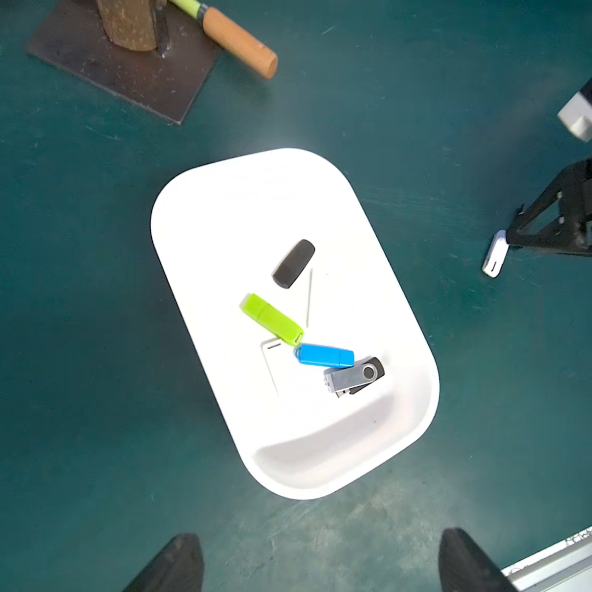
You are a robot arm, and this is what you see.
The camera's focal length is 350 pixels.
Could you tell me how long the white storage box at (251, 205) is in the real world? That's around 23.6 centimeters.
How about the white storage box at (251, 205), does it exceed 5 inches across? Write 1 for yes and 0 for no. 1
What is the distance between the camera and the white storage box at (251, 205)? Estimated at 31.8 centimeters.
